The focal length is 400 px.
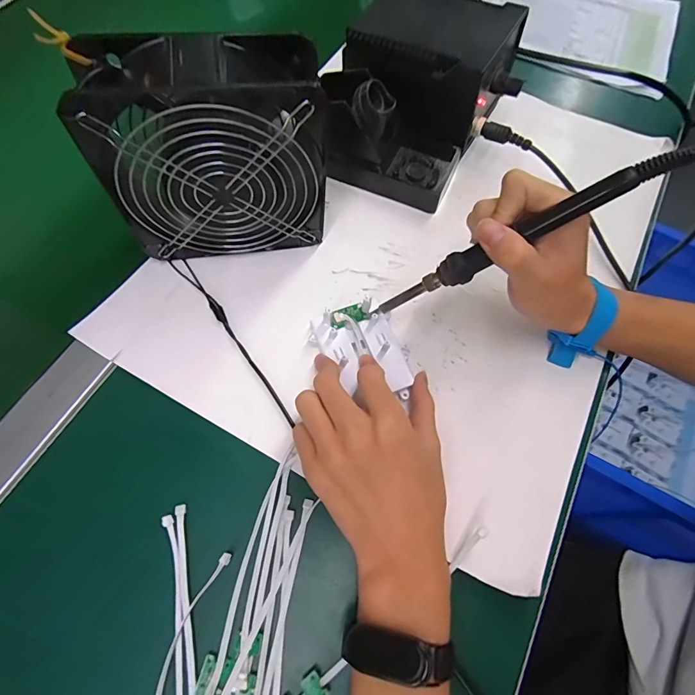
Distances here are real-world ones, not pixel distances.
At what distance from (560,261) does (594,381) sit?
0.121 m

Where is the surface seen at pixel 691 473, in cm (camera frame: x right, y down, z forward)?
(61.3, 22.5, 71.0)

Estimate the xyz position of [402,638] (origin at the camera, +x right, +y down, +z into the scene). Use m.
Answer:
(0.030, 0.157, 0.215)

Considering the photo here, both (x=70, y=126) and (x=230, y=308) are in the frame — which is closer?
(x=70, y=126)

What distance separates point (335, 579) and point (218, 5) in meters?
0.739

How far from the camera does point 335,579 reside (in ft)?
0.869

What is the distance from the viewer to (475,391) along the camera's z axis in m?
0.321

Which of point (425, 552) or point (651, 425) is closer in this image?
point (425, 552)

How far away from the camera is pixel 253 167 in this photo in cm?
27.0

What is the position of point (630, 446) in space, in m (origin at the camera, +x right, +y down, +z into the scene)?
(0.518, 0.181, 0.730)

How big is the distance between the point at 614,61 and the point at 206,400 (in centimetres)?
60.6

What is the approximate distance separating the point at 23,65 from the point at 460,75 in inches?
25.10

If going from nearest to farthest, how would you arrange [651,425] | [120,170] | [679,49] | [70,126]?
[70,126] < [120,170] < [679,49] < [651,425]

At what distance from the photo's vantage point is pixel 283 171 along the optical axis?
277mm

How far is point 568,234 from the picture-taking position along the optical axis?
0.253 metres

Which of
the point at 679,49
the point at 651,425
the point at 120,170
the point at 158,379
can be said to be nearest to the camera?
the point at 120,170

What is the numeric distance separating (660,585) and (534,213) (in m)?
0.376

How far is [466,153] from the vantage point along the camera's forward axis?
1.364ft

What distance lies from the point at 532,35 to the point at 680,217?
136.3 cm

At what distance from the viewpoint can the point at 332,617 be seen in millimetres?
256

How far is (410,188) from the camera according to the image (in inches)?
14.63

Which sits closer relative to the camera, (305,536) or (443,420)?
(305,536)

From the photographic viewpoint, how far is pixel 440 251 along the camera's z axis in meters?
0.370
